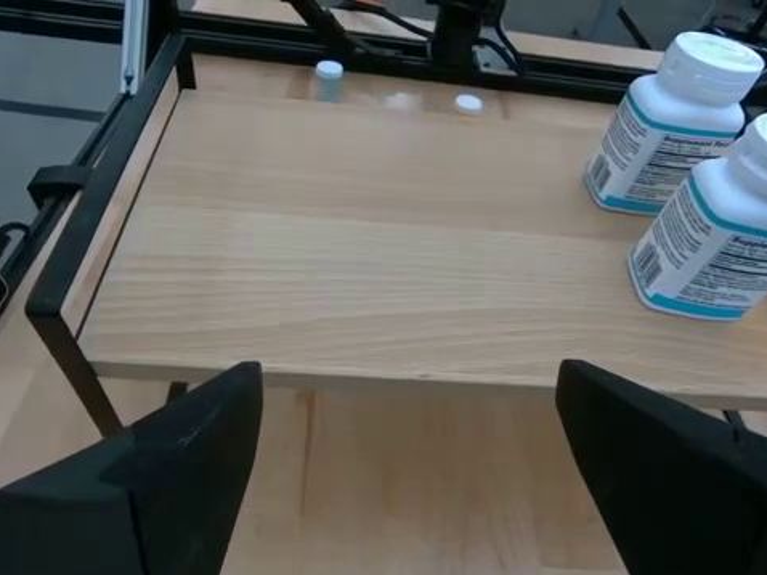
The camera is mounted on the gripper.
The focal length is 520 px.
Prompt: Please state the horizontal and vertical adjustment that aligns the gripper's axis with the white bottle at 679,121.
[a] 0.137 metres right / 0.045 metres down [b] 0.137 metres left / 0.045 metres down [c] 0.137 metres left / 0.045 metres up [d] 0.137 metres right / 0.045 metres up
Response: d

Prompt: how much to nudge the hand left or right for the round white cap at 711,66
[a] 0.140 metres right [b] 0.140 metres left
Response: a

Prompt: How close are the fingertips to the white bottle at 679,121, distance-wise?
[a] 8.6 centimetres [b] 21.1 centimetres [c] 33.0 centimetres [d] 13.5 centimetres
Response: b

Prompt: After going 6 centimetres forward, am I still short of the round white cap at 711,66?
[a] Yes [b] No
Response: a

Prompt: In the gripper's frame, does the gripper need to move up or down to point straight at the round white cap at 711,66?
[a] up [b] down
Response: a

